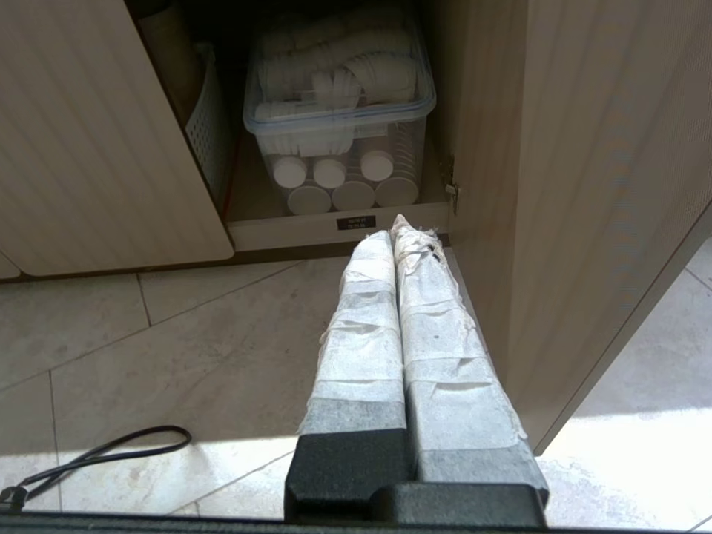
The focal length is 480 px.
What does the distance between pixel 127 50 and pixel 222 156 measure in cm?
37.3

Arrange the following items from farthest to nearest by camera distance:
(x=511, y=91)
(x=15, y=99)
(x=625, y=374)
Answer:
(x=625, y=374) > (x=15, y=99) > (x=511, y=91)

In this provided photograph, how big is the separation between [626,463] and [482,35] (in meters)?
0.603

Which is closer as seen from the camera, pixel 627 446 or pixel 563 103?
pixel 563 103

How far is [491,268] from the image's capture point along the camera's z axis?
639 millimetres

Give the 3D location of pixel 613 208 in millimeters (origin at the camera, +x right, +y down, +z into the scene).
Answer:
(188, -43, 346)

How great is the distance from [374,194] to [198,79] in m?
0.395

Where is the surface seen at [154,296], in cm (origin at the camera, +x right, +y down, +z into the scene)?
(-39.0, 5.7, 91.6)

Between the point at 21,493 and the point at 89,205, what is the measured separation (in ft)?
1.474

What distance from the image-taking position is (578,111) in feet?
1.201

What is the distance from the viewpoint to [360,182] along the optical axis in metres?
0.835

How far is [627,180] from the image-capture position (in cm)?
32.5

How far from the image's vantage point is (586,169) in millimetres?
370

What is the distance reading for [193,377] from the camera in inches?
31.59

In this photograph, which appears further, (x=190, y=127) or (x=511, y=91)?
(x=190, y=127)

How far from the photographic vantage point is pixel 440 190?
0.860 metres

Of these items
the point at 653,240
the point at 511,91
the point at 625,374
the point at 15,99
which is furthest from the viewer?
the point at 625,374

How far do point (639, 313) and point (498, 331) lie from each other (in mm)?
298

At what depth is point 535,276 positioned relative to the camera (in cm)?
50.4

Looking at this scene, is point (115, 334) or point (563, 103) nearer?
point (563, 103)

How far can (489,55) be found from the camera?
532 millimetres

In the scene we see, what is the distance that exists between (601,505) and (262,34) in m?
0.946

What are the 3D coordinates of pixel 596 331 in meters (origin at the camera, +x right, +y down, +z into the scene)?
(0.206, 0.055, 0.407)
